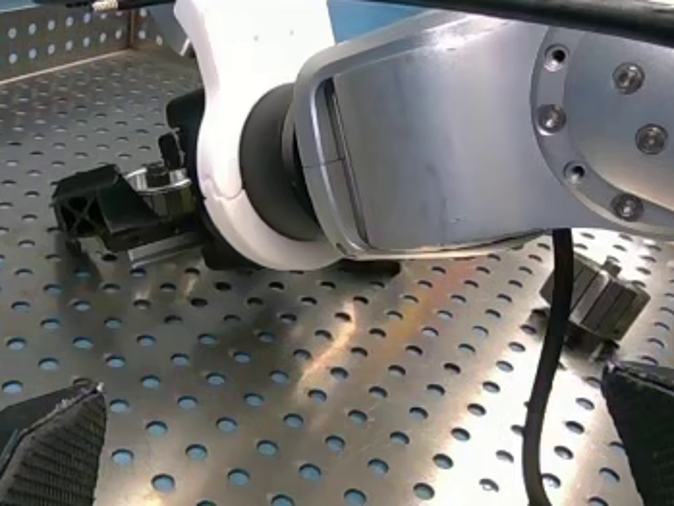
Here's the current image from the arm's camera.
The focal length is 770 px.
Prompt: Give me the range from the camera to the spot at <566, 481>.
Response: 0.234 metres

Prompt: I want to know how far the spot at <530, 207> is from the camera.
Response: 0.163 metres

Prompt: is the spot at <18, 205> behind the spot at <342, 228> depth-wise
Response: yes

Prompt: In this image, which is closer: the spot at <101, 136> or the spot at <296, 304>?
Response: the spot at <296, 304>

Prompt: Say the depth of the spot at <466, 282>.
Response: 0.326 metres

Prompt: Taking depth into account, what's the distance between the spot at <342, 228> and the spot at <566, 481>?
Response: 0.114 metres

